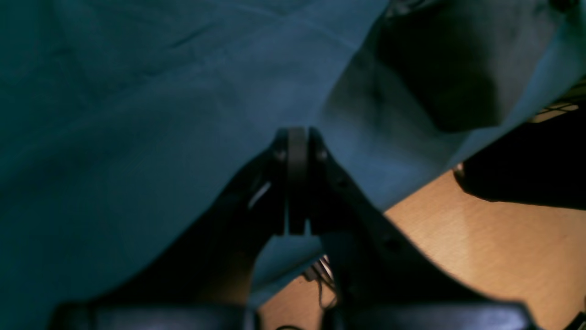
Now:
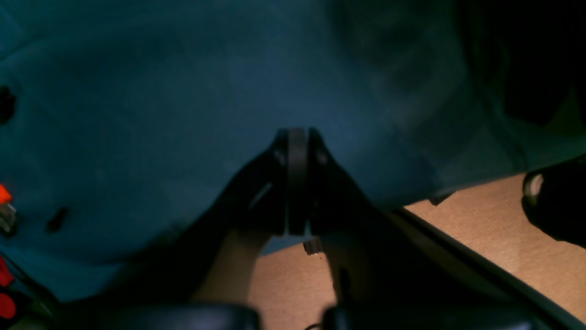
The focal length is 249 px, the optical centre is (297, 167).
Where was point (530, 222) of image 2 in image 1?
[464, 191]
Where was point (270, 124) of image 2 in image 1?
[193, 207]
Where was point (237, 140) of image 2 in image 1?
[164, 231]
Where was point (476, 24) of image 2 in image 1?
[349, 78]
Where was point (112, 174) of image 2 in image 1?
[34, 305]
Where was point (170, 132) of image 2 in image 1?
[89, 243]
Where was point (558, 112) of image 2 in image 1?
[431, 131]
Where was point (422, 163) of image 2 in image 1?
hidden
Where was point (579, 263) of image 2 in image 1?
[512, 212]
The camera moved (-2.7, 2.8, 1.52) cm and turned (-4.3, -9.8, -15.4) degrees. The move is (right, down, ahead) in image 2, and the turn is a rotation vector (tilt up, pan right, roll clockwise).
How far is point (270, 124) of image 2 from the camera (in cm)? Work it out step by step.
Same point in image 1: (193, 207)
Lens distortion: small
With the camera's turn undone = (193, 207) rotated by (4.3, 9.8, 15.4) degrees = (236, 165)
Disparity in y = 165 - 124 = 41 px
Pixels from centre = 165 - 167 = -2 px
Depth = (focal length × move down - pixels from centre × move ahead) / disparity = (249 × 2.8 - (-2) × 1.52) / 41 = (697.2 - (-3.04)) / 41 = 700.24 / 41 = 17.1 cm
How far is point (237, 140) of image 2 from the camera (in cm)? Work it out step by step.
Same point in image 1: (164, 231)
Lens distortion: small
With the camera's turn undone = (164, 231) rotated by (4.3, 9.8, 15.4) degrees = (207, 179)
Disparity in y = 179 - 140 = 39 px
Pixels from centre = 179 - 167 = 12 px
Depth = (focal length × move down - pixels from centre × move ahead) / disparity = (249 × 2.8 - 12 × 1.52) / 39 = (697.2 - 18.24) / 39 = 678.96 / 39 = 17.4 cm
